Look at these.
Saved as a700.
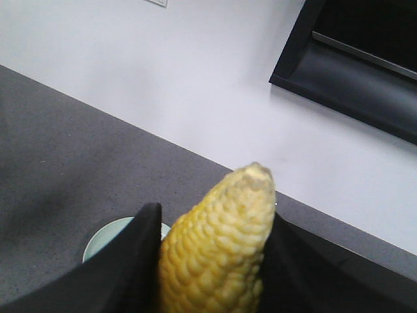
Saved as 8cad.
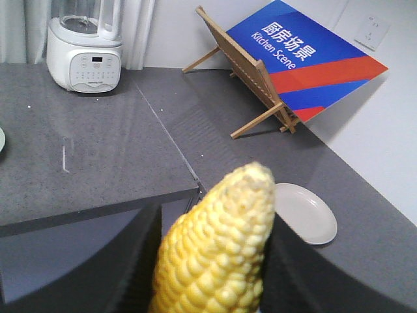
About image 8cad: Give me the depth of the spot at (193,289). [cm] 9.3
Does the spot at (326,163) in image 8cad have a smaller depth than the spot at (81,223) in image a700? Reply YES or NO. NO
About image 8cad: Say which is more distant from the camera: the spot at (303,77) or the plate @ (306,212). spot at (303,77)
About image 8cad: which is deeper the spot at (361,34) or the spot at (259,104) spot at (259,104)
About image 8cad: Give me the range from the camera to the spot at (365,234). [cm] 89.2
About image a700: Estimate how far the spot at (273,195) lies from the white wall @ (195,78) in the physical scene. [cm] 77.5
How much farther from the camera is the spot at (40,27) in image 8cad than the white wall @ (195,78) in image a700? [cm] 15.9
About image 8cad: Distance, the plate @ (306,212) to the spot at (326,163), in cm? 30.1
